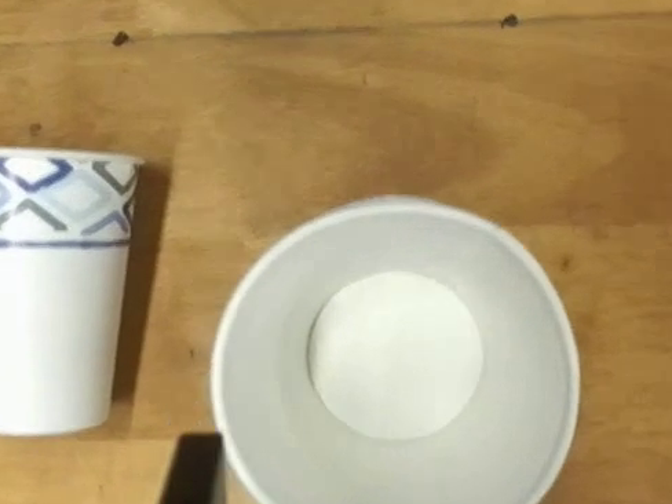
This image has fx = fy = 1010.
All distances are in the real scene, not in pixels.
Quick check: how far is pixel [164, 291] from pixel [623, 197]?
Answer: The segment joining pixel [164, 291] and pixel [623, 197] has a length of 174 millimeters.
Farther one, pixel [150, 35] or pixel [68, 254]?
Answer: Measured from the camera, the farther of pixel [150, 35] and pixel [68, 254] is pixel [150, 35].
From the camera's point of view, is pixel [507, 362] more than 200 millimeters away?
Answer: yes
